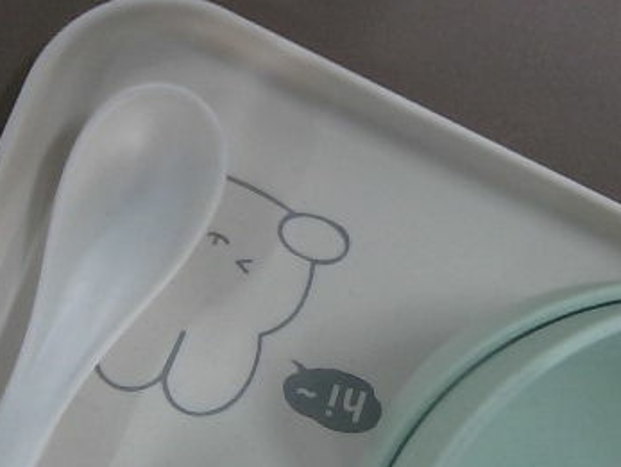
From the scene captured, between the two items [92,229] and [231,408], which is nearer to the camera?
[92,229]

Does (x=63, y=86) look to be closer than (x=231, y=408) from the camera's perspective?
Yes

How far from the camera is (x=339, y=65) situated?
0.703ft

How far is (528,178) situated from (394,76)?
0.045 metres

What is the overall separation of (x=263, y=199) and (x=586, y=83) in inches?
3.61

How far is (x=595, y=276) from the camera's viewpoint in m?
0.229

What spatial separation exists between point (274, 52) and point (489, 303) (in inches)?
3.48

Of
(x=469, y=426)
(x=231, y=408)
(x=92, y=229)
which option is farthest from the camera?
(x=231, y=408)

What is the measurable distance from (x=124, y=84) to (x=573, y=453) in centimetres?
14.0

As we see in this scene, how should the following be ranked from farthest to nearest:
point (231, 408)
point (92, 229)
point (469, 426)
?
point (231, 408), point (92, 229), point (469, 426)

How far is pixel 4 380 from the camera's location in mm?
212

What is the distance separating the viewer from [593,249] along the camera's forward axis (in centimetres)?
22.8

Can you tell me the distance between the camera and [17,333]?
0.693 ft

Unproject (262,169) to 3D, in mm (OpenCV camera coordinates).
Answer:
(-12, -17, 214)

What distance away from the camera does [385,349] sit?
225 mm

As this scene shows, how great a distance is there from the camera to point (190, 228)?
0.653 feet

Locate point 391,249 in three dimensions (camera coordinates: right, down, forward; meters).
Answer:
(0.021, 0.004, 0.221)

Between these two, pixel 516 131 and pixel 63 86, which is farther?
pixel 516 131

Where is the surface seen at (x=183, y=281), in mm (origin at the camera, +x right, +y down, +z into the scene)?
(-33, 13, 215)

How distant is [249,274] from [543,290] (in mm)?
80

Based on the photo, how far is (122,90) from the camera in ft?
0.677

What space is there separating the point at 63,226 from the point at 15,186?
18 mm

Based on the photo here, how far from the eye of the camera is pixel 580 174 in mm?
226
